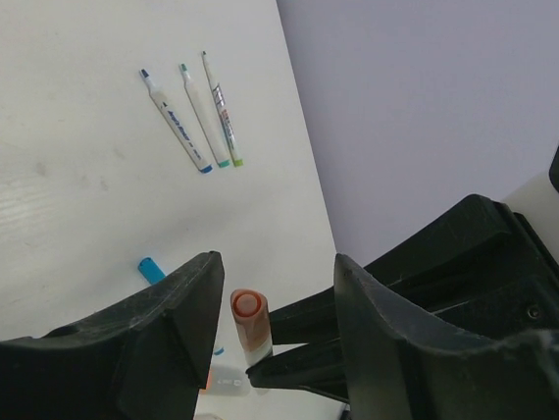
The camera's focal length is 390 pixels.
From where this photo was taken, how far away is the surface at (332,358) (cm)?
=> 15.4 centimetres
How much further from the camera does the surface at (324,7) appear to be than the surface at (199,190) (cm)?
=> 30.8 centimetres
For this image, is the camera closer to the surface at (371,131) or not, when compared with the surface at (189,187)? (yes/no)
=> no
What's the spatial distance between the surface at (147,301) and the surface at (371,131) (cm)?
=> 66.8 centimetres
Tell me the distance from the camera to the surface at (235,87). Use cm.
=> 48.7 centimetres
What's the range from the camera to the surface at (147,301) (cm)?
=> 9.4 centimetres
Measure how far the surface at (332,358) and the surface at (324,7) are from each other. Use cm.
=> 69.0 centimetres
